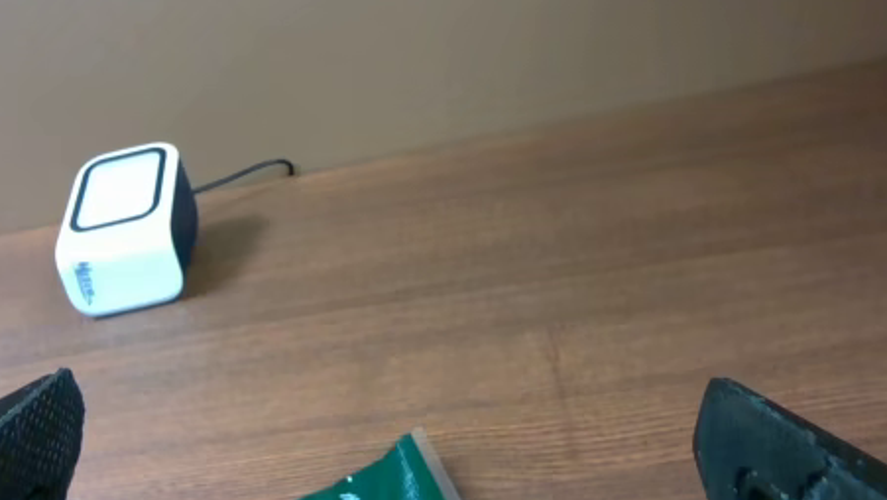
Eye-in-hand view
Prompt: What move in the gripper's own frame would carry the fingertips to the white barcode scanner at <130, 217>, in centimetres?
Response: left by 19.4, down by 15.5 and forward by 34.3

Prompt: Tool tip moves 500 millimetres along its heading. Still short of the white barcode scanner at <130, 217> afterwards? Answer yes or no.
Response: no

